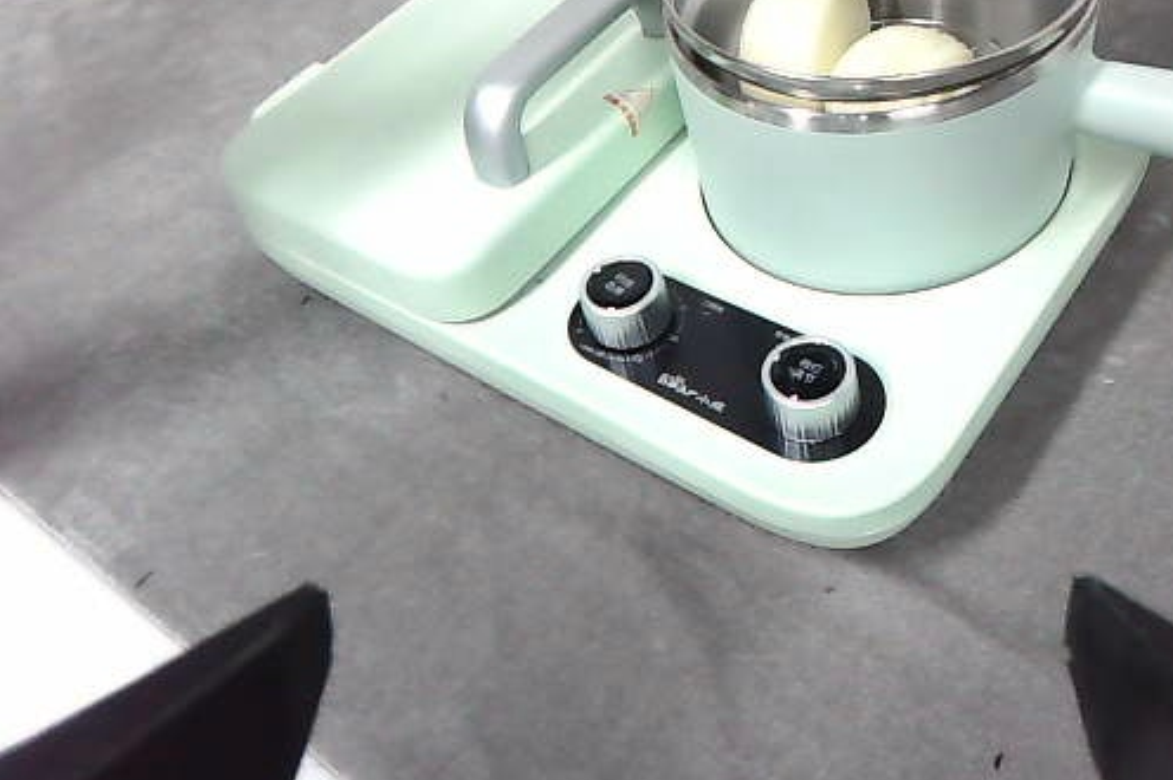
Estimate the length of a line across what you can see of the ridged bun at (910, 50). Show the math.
Real span ≈ 4.5 cm
Opposite edges: (847, 50), (970, 50)
Span in pixels = 970 − 847 = 123 px
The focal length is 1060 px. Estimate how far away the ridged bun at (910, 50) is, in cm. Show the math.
Distance from the camera = focal length × real span / span in pixels = 1060 × 4.5 / 123 = 38.8 cm
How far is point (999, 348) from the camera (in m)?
0.38
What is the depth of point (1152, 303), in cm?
45.2
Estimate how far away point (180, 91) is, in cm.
68.9
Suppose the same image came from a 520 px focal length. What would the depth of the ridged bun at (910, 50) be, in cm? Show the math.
Distance from the camera = focal length × real span / span in pixels = 520 × 4.5 / 123 = 19.0 cm
